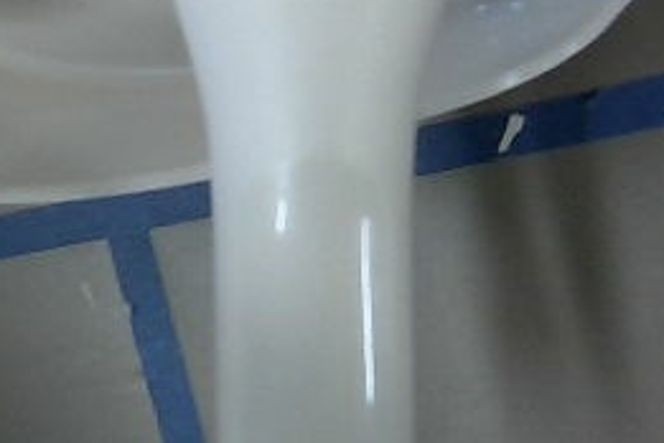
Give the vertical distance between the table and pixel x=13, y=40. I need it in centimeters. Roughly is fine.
0 centimeters.
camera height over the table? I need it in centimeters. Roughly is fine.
23 centimeters.
